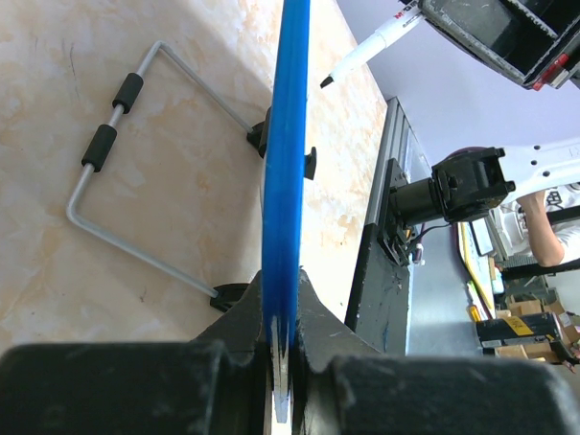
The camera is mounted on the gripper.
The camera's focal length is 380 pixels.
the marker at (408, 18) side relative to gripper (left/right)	right
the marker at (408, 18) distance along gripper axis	0.104 meters
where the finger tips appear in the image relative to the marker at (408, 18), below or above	below
